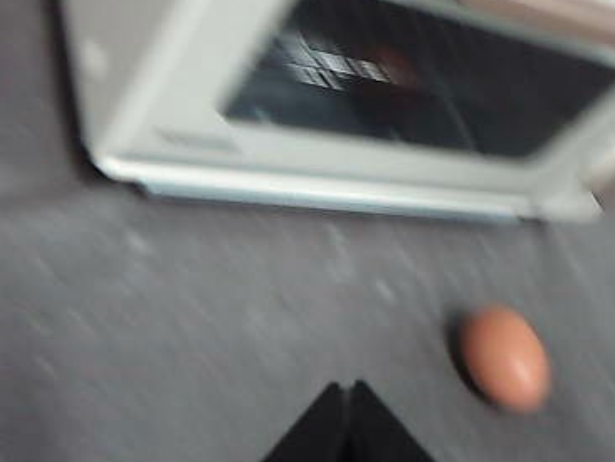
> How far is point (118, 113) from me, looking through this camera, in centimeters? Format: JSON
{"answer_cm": 33.4}
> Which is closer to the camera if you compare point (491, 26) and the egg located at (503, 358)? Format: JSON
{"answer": "point (491, 26)"}
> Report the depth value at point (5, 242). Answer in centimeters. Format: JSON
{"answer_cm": 34.3}
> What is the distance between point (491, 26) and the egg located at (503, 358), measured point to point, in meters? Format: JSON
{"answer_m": 0.183}
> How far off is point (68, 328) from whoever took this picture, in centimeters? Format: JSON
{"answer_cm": 33.4}
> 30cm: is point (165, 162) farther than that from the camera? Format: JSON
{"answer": true}
